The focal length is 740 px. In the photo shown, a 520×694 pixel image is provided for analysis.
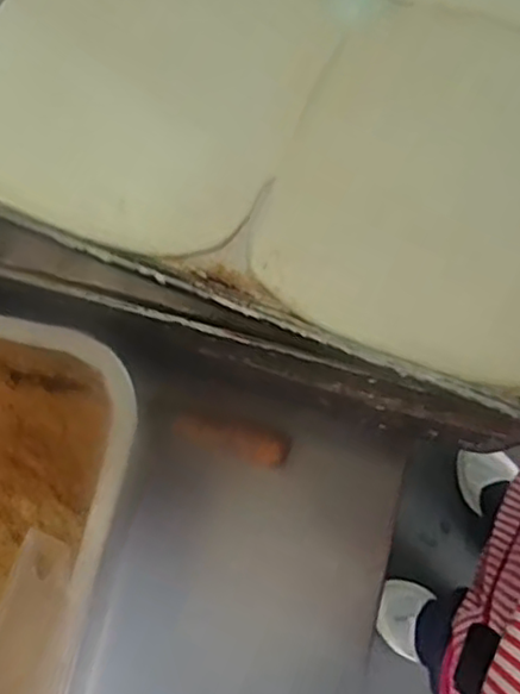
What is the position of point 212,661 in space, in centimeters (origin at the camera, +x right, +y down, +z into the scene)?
(-4.8, 33.1, 83.3)

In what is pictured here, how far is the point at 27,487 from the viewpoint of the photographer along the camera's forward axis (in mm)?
497

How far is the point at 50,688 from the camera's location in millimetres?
350

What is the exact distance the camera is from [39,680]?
1.141 ft

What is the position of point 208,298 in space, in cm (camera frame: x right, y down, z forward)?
(-2.4, -2.5, 36.4)

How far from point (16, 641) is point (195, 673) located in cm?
53.3

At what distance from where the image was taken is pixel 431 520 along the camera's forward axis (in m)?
1.270

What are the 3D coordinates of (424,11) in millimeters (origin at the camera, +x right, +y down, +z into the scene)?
(94, -192, 401)

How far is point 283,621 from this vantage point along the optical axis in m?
0.797

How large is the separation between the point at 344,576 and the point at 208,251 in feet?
1.660

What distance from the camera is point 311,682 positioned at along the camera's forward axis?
2.624ft

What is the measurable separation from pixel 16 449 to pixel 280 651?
16.17 inches

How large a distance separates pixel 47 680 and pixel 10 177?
9.72 inches

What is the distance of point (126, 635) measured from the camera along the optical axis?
32.24 inches

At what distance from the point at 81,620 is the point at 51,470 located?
0.146m

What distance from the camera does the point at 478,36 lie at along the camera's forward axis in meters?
0.396

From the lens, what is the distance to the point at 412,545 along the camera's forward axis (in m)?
1.245
